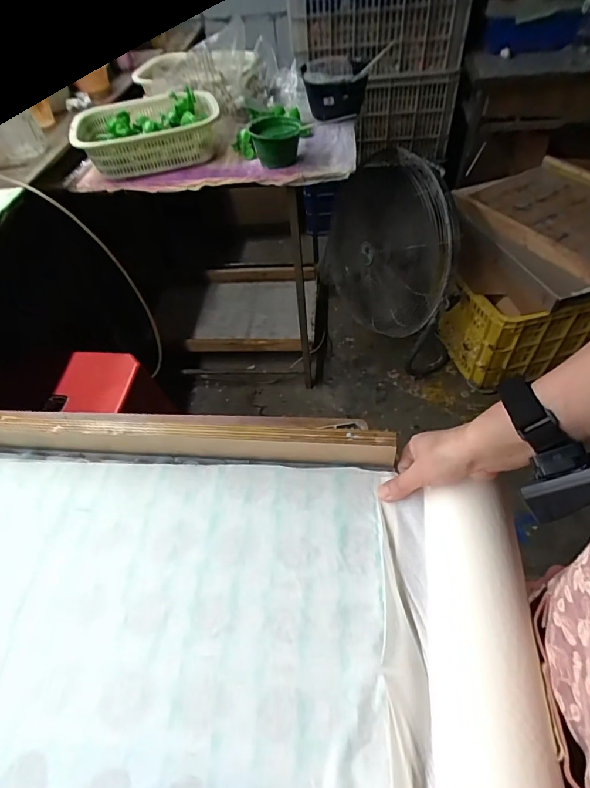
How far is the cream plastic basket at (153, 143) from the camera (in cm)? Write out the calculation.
Endpoints: (69, 142), (219, 115)
Real size ~ 33.3 cm
Size in the image = sqrt((219 - 69)**2 + (142 - 115)**2) = 152 px
Focal length ~ 430 px
Depth = focal length * real size / size in the image = 430 * 33.3 / 152 = 94.2 cm
